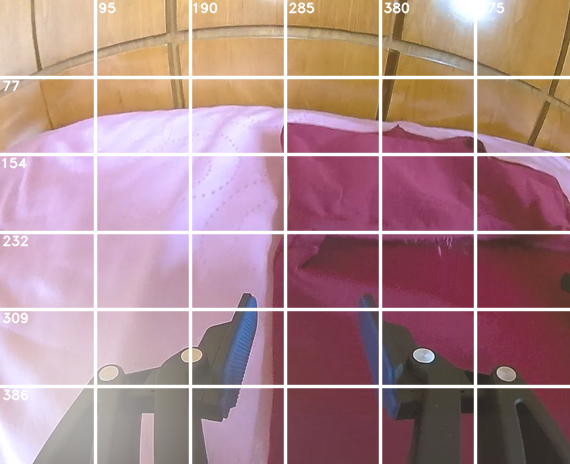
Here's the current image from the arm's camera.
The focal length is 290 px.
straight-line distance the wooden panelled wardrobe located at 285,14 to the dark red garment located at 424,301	47.9 cm
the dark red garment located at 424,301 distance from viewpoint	18.1 cm
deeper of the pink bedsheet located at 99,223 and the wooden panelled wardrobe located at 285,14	the wooden panelled wardrobe
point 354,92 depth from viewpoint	47.2 cm
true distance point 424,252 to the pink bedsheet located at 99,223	31.8 cm
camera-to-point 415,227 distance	21.8 cm
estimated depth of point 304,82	46.9 cm
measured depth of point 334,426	13.1 cm
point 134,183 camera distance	30.3 cm
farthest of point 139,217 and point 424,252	point 139,217
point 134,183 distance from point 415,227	30.6 cm
